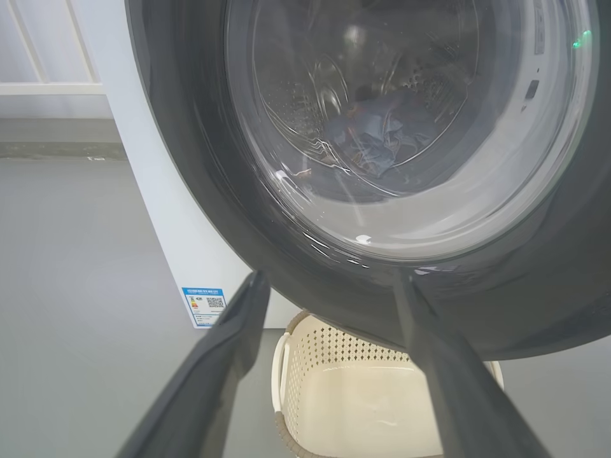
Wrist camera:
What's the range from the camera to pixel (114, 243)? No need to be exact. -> About 791 millimetres.
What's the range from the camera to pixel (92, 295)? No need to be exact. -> About 687 millimetres.
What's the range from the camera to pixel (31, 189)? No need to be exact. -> About 959 millimetres.
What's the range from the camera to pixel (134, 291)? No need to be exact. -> About 691 millimetres.
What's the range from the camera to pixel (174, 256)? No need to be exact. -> About 477 millimetres.
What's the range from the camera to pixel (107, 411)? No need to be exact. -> About 505 millimetres.
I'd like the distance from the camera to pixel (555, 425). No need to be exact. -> About 429 millimetres.
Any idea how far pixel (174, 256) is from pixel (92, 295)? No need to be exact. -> About 340 millimetres.
